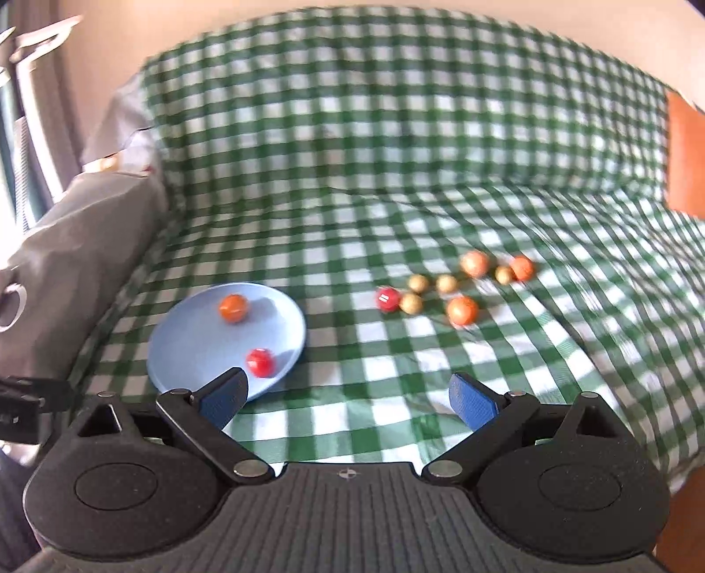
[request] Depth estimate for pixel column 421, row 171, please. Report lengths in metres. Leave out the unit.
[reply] 0.669
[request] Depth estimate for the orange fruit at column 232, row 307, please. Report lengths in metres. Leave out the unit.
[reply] 0.404
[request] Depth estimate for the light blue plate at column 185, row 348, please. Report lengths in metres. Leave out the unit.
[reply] 0.376
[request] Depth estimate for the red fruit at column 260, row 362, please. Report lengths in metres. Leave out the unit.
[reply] 0.342
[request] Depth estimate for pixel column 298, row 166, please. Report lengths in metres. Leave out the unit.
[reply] 0.660
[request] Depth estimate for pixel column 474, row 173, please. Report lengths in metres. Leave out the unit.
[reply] 0.664
